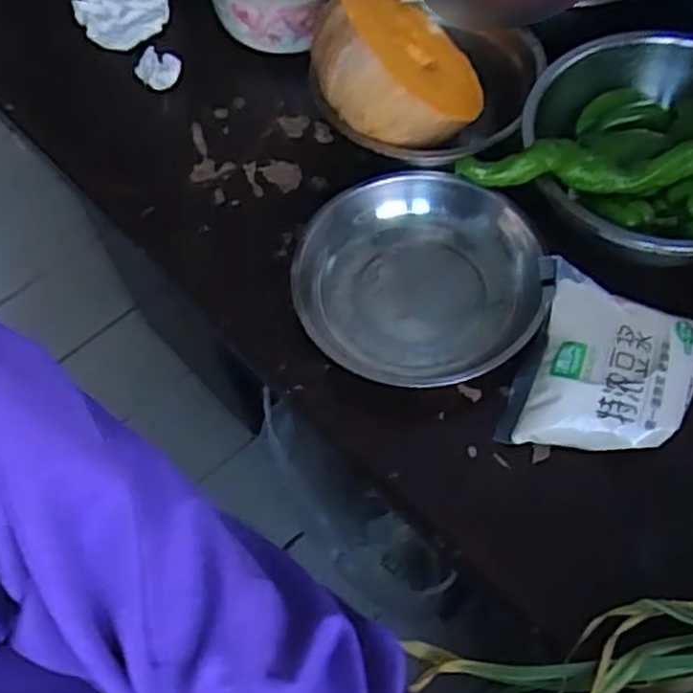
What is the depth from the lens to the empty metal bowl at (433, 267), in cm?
58.8
